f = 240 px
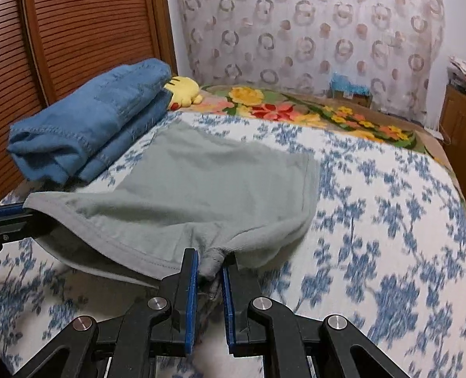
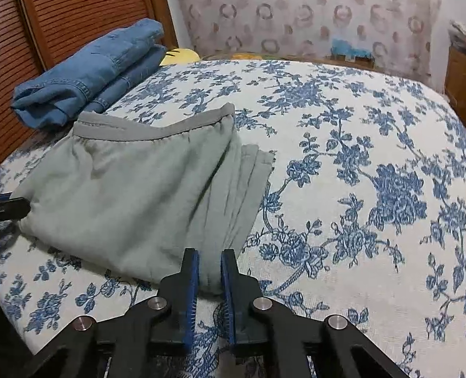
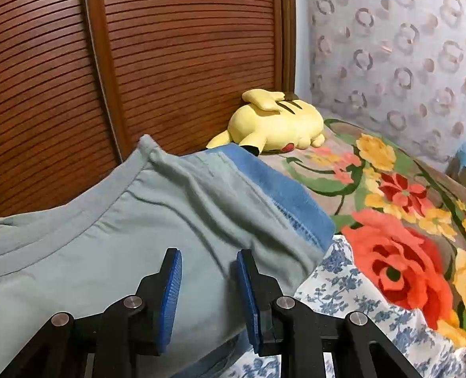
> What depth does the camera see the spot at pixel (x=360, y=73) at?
About 1243 mm from the camera.
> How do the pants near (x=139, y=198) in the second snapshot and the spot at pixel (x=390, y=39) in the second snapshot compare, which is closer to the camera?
Should be the pants near (x=139, y=198) in the second snapshot.
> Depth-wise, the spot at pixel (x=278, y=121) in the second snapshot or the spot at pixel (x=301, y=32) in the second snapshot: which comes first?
The closer one is the spot at pixel (x=278, y=121) in the second snapshot.
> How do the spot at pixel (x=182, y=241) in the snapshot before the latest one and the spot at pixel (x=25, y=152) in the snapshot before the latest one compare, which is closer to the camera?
It looks like the spot at pixel (x=182, y=241) in the snapshot before the latest one is nearer.
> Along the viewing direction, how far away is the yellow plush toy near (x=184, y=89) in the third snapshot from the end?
Approximately 1120 mm.
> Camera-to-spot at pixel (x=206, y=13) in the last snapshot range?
Depth: 652 mm.
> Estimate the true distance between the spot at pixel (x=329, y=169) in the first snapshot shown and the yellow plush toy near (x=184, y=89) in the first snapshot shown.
It's about 1005 mm.
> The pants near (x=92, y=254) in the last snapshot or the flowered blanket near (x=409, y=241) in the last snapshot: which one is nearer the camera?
The pants are closest.
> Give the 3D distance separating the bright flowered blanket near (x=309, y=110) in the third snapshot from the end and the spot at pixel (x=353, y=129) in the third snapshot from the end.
About 255 mm.
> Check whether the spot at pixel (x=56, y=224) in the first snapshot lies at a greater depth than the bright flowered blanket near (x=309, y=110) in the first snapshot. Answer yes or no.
No.
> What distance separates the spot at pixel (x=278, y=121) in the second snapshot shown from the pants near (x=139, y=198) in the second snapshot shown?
About 150 mm.
